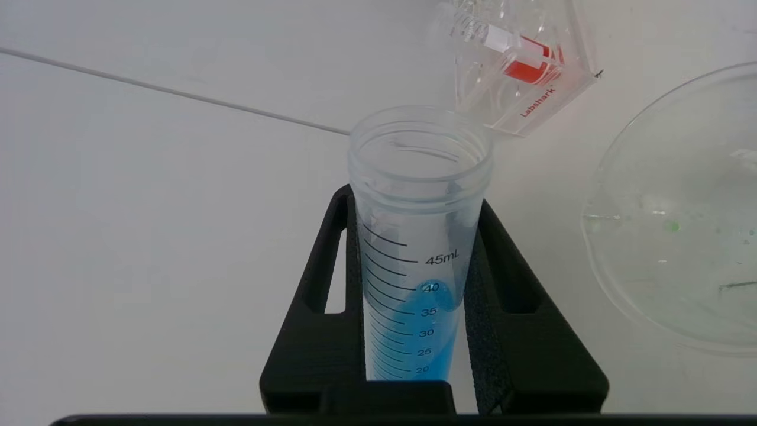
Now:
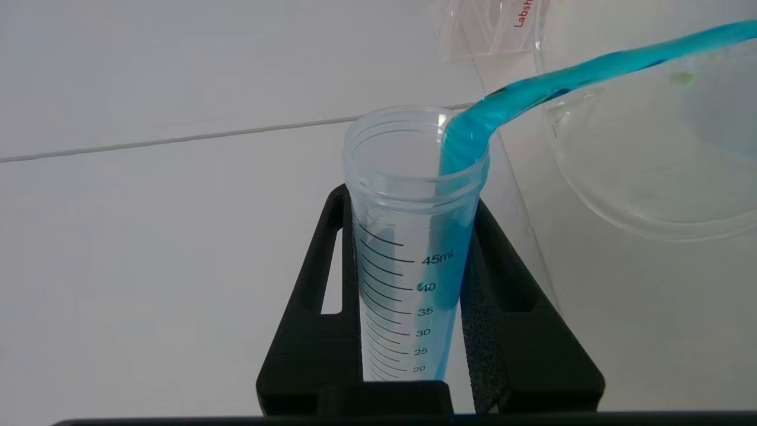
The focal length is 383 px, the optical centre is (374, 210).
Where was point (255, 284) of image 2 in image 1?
[207, 262]
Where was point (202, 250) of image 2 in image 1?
[159, 212]
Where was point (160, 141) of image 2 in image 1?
[142, 83]
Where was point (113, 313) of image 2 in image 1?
[32, 250]
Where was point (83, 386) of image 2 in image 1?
out of view
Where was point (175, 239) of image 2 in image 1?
[131, 191]
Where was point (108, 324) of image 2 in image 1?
[22, 261]
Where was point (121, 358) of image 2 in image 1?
[28, 303]
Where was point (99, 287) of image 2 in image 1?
[22, 217]
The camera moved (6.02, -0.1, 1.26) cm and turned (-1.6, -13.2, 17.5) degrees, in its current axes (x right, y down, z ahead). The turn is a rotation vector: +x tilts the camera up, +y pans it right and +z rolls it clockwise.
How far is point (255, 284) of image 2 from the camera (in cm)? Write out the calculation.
In image 1: (207, 262)
Lens distortion: small
With the camera's turn undone = (207, 262) rotated by (1.6, 13.2, -17.5) degrees = (323, 280)
Disparity in x = 323 - 255 = 68 px
Pixels from centre = 323 - 374 = -51 px
Depth = (focal length · move right - pixels from centre · move ahead) / disparity = (383 · 6.02 - (-51) · 1.26) / 68 = (2305.66 - (-64.26)) / 68 = 2369.92 / 68 = 34.9 cm
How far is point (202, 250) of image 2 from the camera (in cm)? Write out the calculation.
In image 1: (159, 212)
Lens distortion: small
With the camera's turn undone = (159, 212) rotated by (1.6, 13.2, -17.5) degrees = (270, 248)
Disparity in x = 270 - 202 = 68 px
Pixels from centre = 270 - 374 = -104 px
Depth = (focal length · move right - pixels from centre · move ahead) / disparity = (383 · 6.02 - (-104) · 1.26) / 68 = (2305.66 - (-131.04)) / 68 = 2436.7 / 68 = 35.8 cm
